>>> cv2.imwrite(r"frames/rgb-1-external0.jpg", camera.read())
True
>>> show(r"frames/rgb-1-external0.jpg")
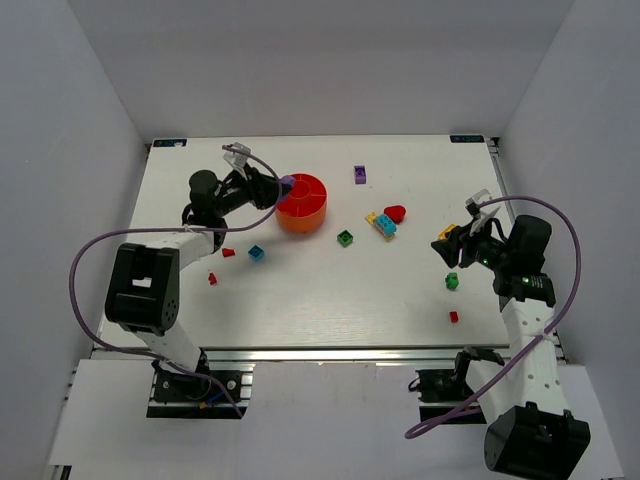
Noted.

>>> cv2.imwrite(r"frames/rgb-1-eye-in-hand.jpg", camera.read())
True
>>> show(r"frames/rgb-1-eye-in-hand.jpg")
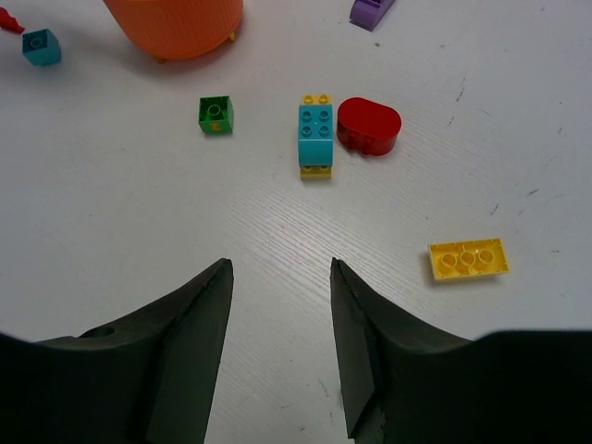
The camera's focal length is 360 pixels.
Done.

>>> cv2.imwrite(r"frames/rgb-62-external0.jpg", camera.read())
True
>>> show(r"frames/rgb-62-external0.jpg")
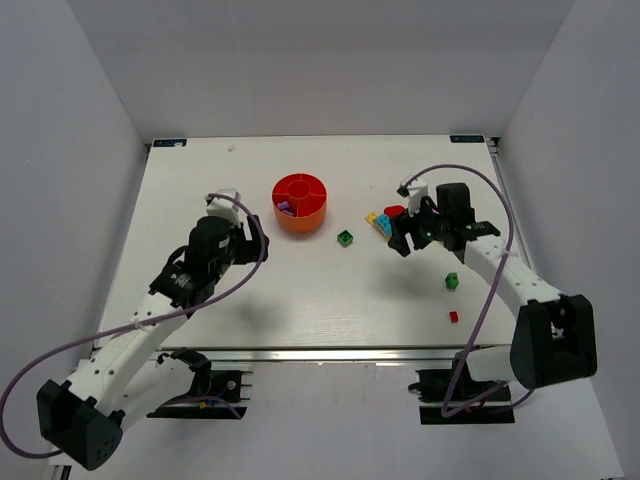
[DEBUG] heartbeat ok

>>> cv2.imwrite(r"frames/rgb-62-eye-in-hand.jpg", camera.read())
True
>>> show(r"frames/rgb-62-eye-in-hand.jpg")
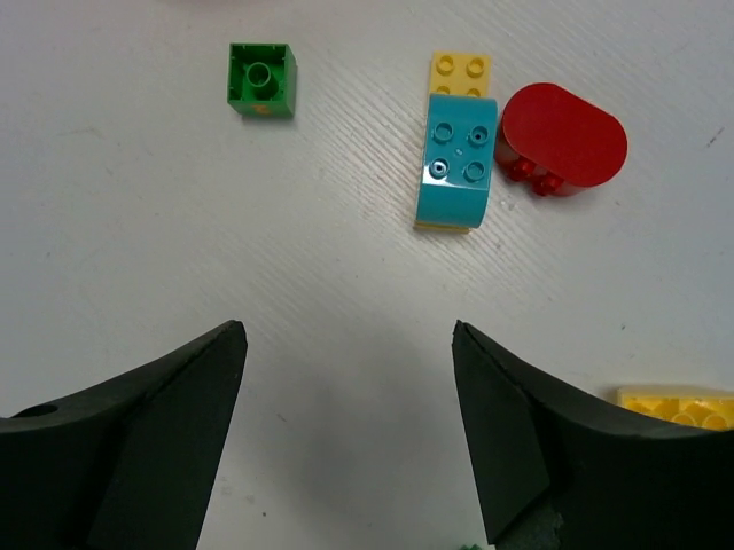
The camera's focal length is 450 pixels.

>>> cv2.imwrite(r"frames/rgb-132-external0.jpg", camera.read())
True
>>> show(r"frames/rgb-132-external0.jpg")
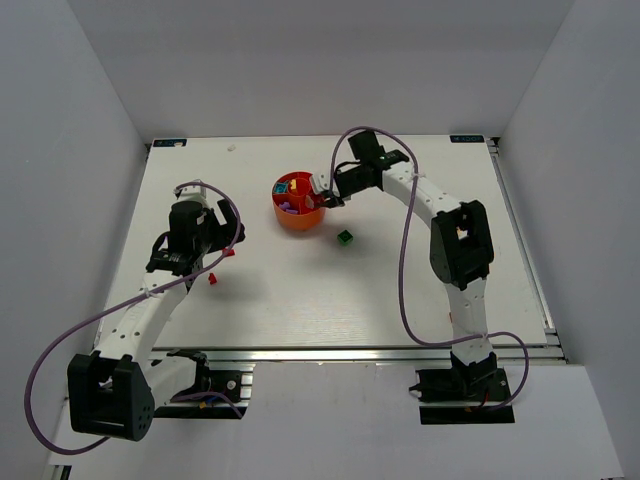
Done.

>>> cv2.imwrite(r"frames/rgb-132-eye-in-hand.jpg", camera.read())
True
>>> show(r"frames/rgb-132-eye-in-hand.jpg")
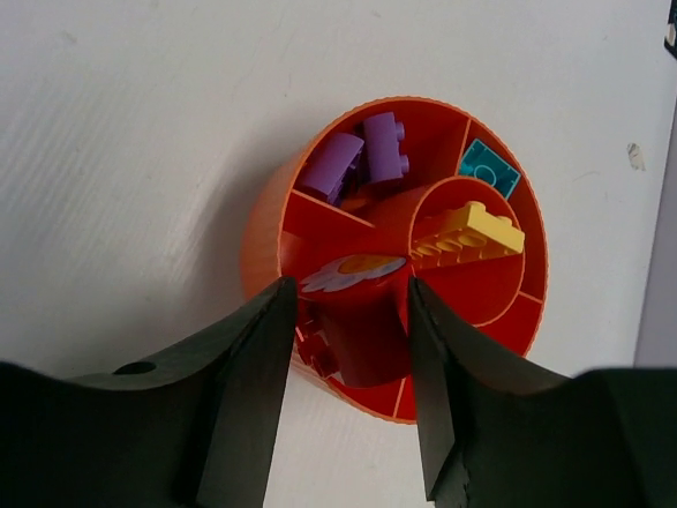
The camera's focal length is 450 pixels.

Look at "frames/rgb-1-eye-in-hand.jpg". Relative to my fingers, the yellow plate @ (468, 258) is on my right.
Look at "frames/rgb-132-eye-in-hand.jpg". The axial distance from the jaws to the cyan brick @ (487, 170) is 94 mm.
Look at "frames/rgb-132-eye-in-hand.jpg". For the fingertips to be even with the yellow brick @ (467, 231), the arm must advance 38 mm.
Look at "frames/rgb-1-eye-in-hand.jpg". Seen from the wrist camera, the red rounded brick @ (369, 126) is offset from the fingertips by 76 mm to the right.
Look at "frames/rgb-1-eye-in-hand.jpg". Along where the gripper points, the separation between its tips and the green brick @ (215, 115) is 246 mm.
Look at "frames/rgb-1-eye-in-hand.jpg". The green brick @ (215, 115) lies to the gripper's left.
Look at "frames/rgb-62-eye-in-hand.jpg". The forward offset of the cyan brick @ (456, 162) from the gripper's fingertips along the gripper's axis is 91 mm.
